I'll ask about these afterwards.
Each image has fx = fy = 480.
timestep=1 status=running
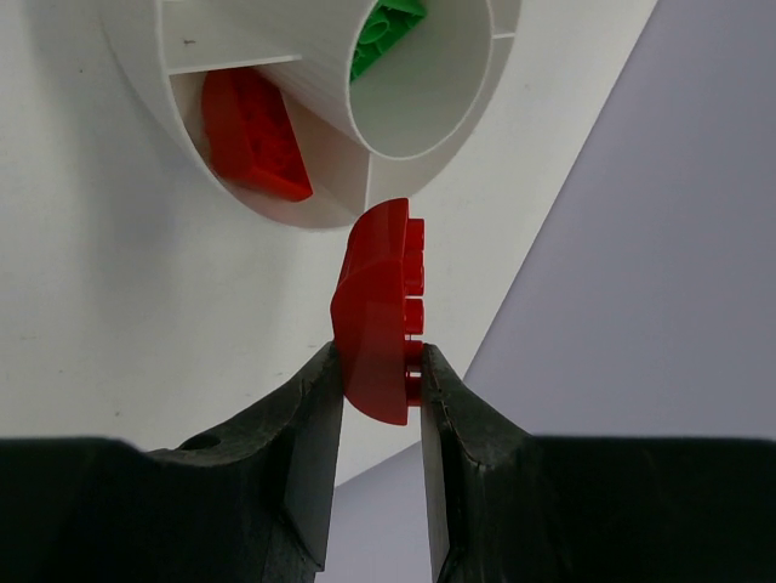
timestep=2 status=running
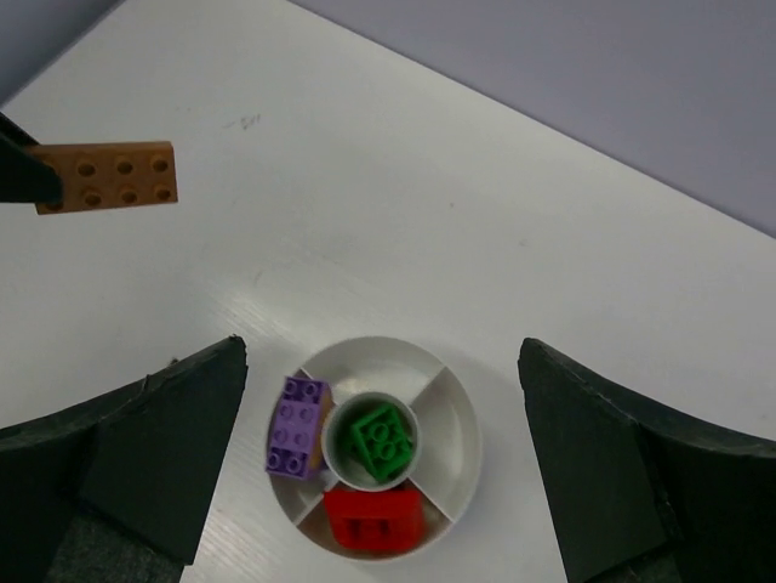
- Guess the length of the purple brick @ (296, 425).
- roughly 0.065 m
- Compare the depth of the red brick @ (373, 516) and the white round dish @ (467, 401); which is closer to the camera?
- the red brick
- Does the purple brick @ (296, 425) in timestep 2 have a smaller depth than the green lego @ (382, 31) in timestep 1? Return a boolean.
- false
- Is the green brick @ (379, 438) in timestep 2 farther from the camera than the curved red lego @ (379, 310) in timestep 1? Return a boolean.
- true
